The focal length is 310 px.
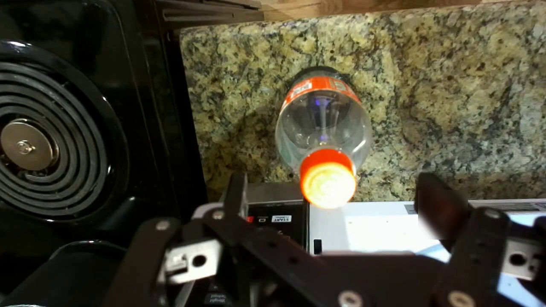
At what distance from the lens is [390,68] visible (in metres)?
0.348

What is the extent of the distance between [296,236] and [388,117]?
18.3 centimetres

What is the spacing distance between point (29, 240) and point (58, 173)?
14.3 centimetres

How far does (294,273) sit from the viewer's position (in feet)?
0.263

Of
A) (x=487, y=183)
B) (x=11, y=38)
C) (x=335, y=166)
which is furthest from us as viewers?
(x=487, y=183)

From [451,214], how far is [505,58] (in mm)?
297

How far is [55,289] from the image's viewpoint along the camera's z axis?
0.348m

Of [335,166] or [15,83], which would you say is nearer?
[335,166]

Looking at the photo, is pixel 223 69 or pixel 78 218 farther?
pixel 78 218

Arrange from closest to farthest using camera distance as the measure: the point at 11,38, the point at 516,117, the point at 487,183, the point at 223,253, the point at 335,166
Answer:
the point at 223,253 < the point at 335,166 < the point at 11,38 < the point at 516,117 < the point at 487,183

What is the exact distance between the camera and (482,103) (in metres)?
0.354

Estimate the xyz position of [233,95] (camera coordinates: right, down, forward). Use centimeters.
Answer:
(-5.0, -7.1, 37.8)

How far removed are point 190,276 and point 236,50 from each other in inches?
11.53

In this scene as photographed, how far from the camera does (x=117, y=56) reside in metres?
0.314

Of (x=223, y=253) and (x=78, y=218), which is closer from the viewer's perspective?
(x=223, y=253)

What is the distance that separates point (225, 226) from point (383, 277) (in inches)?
2.08

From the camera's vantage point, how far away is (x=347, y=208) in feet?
1.239

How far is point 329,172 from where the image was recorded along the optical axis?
0.165 metres

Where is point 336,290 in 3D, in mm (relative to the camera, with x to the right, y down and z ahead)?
(14, 31, 72)

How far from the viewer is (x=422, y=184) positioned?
15.4cm

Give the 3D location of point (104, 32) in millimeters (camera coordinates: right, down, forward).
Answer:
(-167, -119, 306)

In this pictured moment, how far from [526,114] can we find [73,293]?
0.545m

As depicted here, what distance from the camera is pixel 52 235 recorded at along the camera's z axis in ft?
1.383
